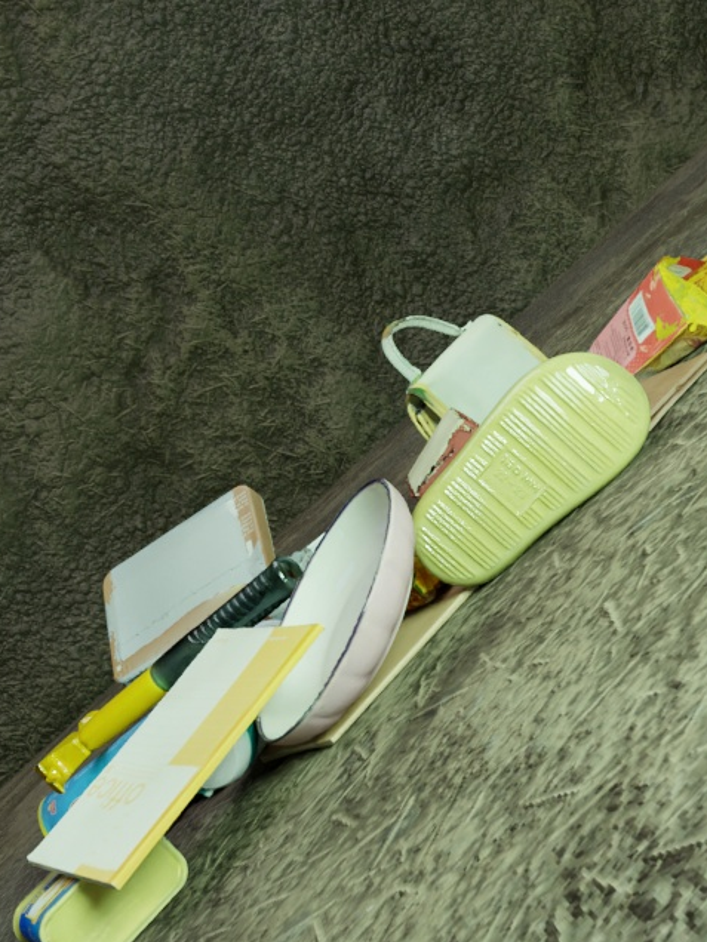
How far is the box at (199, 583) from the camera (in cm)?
122.7
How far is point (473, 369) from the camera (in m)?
1.376
